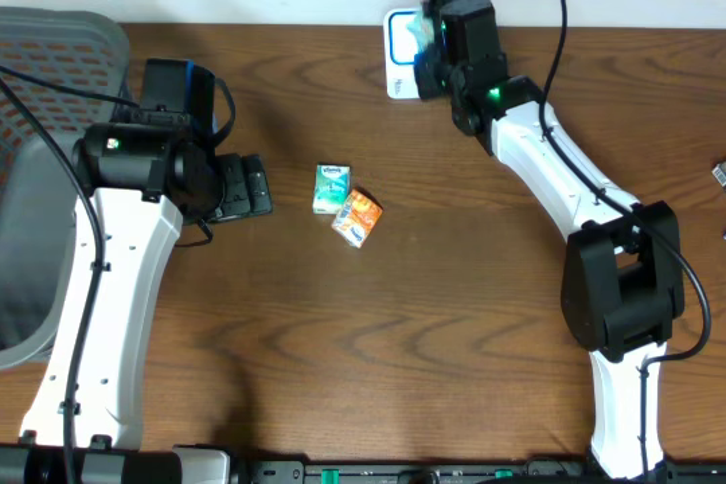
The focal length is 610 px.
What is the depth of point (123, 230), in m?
0.435
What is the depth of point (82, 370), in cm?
40.3
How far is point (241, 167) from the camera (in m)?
0.641
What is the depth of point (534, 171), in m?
0.604
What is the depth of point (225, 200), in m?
0.639
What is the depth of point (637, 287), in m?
0.547
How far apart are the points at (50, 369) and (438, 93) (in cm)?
58.4
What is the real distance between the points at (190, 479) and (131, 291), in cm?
24.3
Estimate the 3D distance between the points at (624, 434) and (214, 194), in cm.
47.9
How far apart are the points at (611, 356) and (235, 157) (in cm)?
41.8
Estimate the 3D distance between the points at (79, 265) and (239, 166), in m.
0.241
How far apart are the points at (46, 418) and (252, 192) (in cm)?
32.4
